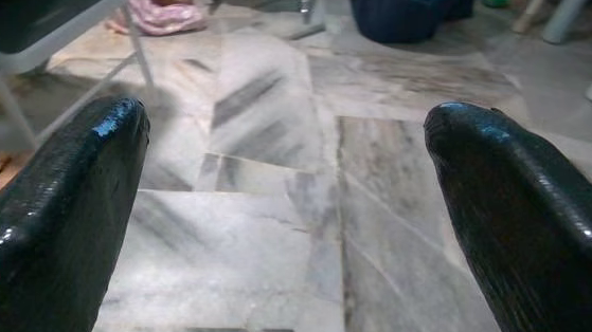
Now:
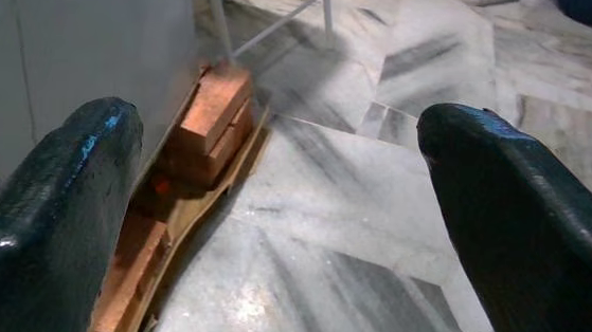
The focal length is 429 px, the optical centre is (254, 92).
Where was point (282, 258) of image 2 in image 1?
out of view
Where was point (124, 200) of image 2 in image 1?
on the gripper
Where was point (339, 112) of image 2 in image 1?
[174, 172]
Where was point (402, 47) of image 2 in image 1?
[230, 91]
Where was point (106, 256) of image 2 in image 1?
on the gripper
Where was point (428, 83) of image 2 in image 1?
[257, 122]
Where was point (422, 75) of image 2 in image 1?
[250, 116]
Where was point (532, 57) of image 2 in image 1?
[343, 80]
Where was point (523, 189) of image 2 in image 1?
on the gripper
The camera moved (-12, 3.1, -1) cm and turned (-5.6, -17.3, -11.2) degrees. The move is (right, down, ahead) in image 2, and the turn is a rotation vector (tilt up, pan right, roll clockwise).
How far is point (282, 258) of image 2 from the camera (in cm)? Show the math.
Match in image 1: out of view, so can't triangulate
Depth by eye ≈ 84.6 cm
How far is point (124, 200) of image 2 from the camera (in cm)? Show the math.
Match in image 1: it moves with the camera, so can't triangulate
Depth by eye ≈ 9.1 cm
